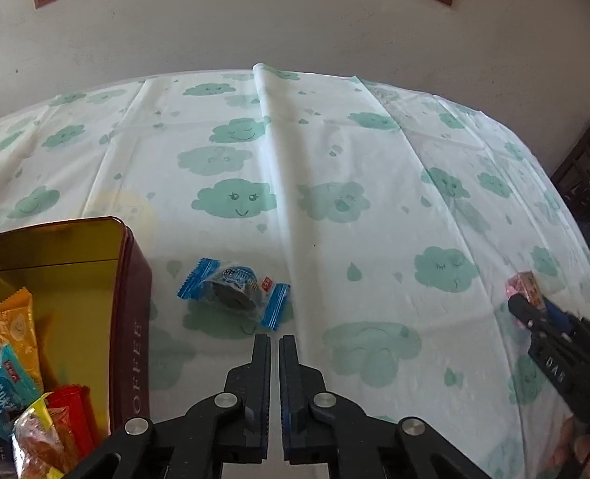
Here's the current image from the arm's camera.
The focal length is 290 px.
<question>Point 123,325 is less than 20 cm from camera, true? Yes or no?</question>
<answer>Yes.</answer>
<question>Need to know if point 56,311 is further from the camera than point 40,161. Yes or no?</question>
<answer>No.</answer>
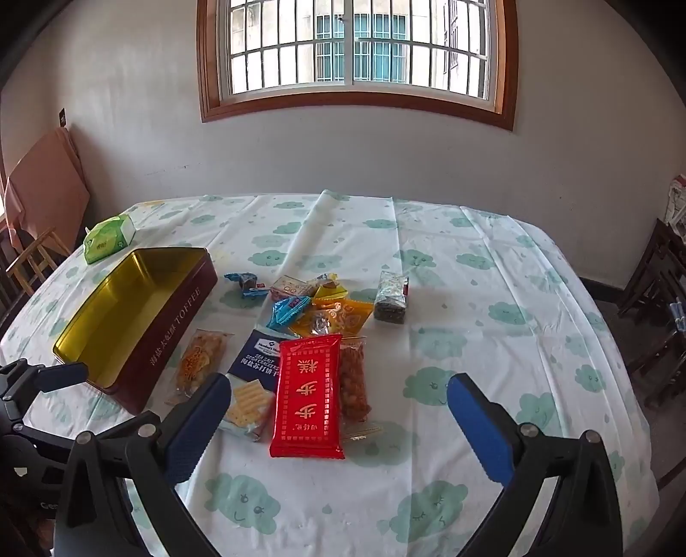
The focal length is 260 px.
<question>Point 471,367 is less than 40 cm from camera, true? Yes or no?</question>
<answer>Yes.</answer>
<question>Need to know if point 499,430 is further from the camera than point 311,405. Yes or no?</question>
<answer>No.</answer>
